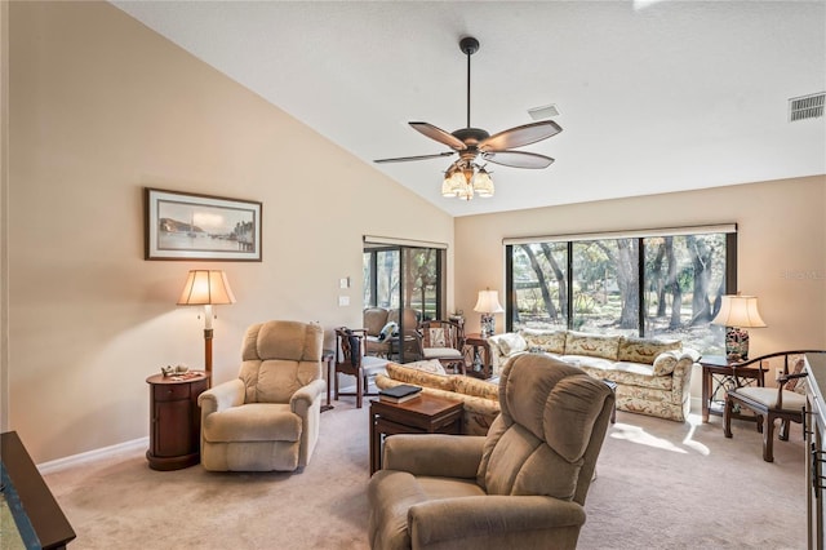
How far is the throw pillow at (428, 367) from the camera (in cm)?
389.8
